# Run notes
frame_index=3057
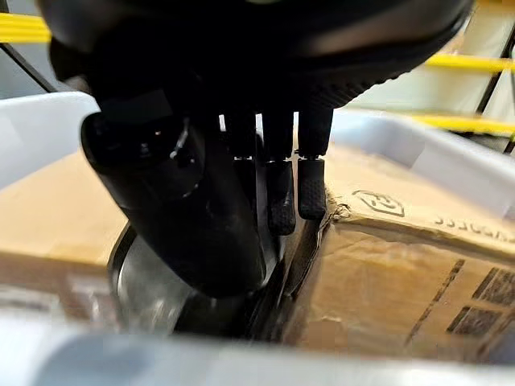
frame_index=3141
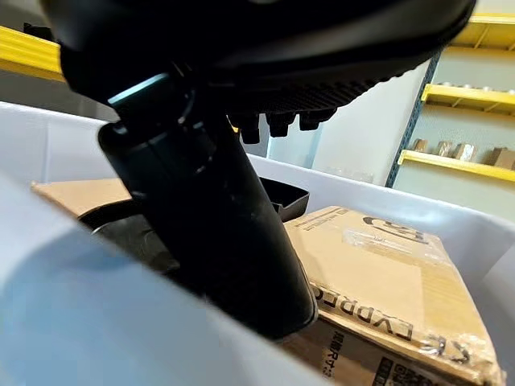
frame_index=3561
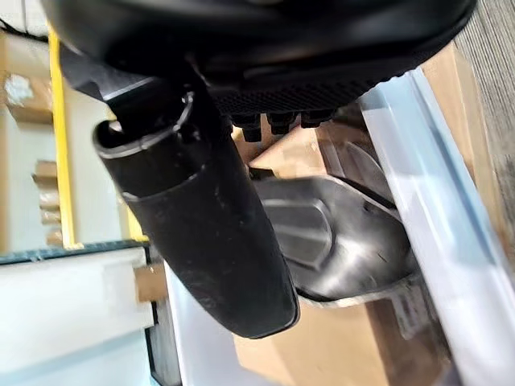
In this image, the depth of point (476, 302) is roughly 4in.
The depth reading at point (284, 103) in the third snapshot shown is 3in.
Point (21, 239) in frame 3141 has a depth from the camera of 4in.
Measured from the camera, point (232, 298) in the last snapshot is 3in away.
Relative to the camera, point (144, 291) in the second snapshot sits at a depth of 3in.
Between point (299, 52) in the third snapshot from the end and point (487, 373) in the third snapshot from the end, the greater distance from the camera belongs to point (487, 373) in the third snapshot from the end.
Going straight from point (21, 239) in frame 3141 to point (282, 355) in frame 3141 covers 4in.
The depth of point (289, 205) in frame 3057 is 4in.
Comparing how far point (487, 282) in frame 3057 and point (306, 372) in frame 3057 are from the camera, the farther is point (487, 282) in frame 3057.
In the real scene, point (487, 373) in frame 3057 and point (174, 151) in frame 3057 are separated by 4in, point to point.
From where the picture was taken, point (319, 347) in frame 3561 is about 10in away.
